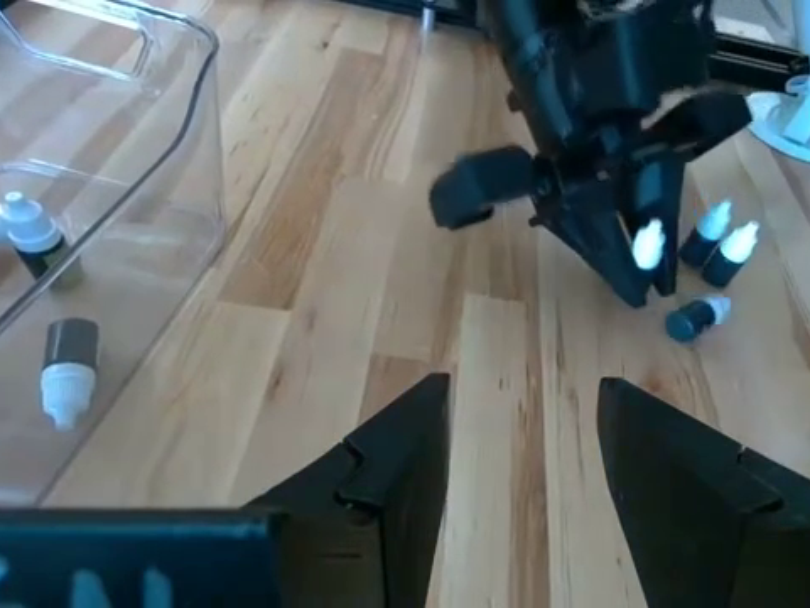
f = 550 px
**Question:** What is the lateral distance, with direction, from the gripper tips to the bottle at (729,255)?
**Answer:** Roughly 14.2 cm to the right for the bottle at (729,255).

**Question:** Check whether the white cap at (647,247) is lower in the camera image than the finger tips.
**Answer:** No.

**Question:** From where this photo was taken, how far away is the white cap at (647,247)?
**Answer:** Looks like 29.5 cm.

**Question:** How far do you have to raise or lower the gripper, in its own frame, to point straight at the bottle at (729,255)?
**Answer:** The TCP, moving up or down in the gripper's frame to center on the bottle at (729,255), needs to go 3.0 cm down.

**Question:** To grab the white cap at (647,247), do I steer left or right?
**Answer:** Right for the white cap at (647,247).

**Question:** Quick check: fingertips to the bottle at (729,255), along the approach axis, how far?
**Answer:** 23.5 cm or so.

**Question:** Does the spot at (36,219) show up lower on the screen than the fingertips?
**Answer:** No.

